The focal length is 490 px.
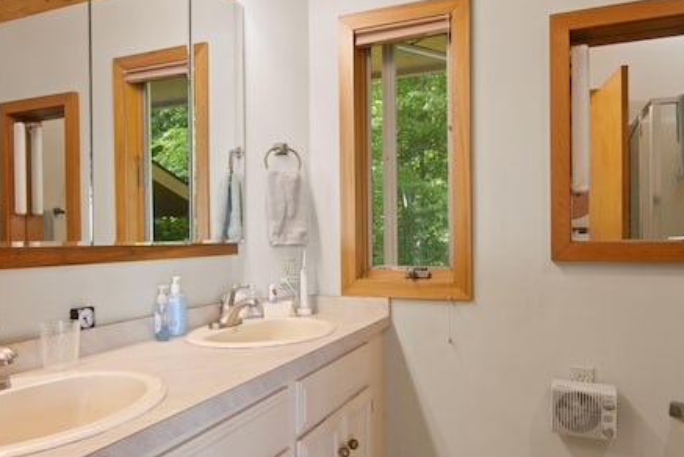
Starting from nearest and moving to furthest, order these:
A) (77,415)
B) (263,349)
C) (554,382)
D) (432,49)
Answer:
(77,415), (263,349), (554,382), (432,49)

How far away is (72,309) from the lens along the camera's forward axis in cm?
136

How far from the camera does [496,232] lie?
179 centimetres

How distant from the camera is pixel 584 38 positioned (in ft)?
5.73

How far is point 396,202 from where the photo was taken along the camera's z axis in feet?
6.86

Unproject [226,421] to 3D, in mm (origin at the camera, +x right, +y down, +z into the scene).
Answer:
(-245, 409, 1034)

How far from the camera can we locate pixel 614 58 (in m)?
1.75

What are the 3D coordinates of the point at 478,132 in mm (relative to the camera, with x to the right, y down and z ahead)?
(509, -359, 1821)

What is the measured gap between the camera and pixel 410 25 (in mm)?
1942

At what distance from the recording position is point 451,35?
185cm

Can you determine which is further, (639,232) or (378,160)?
(378,160)

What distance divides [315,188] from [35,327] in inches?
44.7

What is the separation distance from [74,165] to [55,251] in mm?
248

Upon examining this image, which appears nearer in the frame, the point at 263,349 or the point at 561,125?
the point at 263,349

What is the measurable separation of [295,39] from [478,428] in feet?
5.63

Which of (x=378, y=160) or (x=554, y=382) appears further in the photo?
(x=378, y=160)

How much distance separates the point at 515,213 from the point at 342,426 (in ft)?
3.14

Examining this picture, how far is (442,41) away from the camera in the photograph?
1985 millimetres

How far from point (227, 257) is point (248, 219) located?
0.19 m

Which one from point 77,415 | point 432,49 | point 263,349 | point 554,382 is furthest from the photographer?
point 432,49

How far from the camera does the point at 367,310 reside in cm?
197

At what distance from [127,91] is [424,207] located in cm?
118

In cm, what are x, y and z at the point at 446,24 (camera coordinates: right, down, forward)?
(40, -78, 188)
